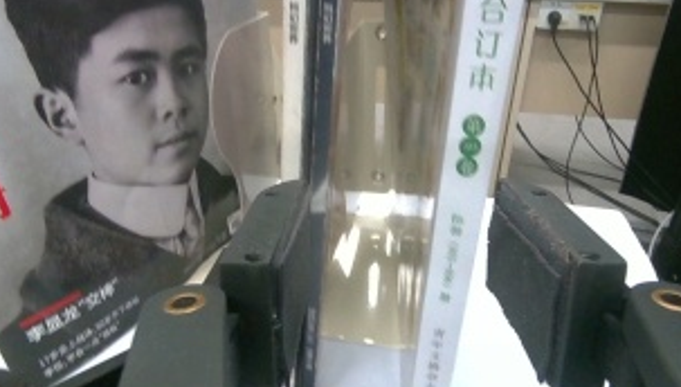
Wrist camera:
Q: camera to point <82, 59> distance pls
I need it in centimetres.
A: 24.5 cm
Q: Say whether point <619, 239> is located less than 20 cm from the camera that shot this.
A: no
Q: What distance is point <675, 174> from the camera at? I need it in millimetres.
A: 1268 mm
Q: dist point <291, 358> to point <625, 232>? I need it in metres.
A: 0.377 m
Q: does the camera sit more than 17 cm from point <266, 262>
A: no
